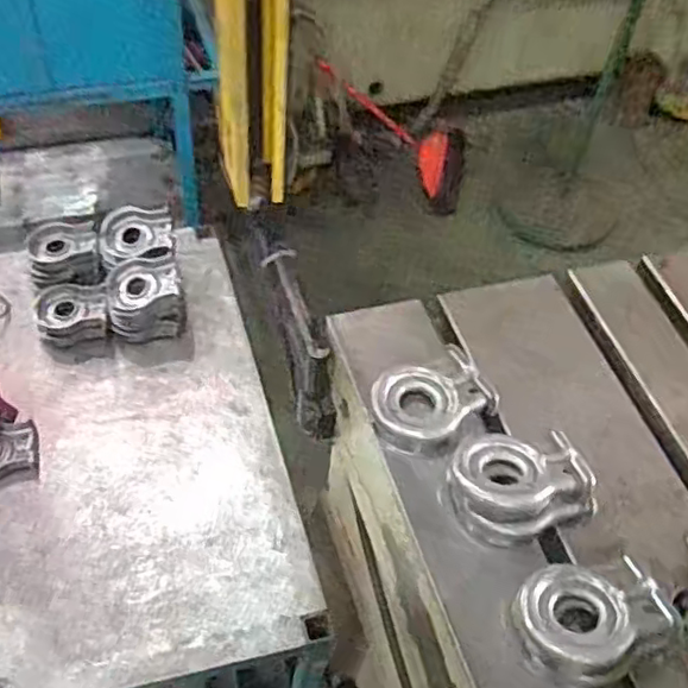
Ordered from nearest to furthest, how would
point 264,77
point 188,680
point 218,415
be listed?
1. point 264,77
2. point 188,680
3. point 218,415

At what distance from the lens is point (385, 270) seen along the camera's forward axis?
293.6cm

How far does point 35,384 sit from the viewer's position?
3.963 feet

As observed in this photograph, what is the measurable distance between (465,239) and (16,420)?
2.090m

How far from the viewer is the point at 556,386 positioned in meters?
0.823

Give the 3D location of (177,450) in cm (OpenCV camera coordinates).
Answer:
(-27.4, 18.1, 114.2)

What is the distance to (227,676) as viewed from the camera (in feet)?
3.069

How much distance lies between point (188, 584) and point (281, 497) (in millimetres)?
200

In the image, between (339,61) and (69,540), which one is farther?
(339,61)

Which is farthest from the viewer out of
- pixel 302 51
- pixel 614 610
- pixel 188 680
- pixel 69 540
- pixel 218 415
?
pixel 302 51

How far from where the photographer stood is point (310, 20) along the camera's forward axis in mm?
2680

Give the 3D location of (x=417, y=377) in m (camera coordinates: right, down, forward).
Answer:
(0.077, 0.042, 0.769)

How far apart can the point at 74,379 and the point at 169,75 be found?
102.4cm

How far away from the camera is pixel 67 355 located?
1.264 metres

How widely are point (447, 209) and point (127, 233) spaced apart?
5.806ft

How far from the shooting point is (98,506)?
1.057 m

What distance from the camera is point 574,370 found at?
838 mm

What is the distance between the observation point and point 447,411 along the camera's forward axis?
29.95 inches

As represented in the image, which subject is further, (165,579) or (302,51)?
(302,51)

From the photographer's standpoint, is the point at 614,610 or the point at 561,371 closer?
the point at 614,610

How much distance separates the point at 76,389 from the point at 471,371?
732 millimetres

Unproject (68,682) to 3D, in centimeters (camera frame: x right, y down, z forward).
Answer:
(-37.6, 46.1, 88.1)

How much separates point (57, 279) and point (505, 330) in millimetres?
830
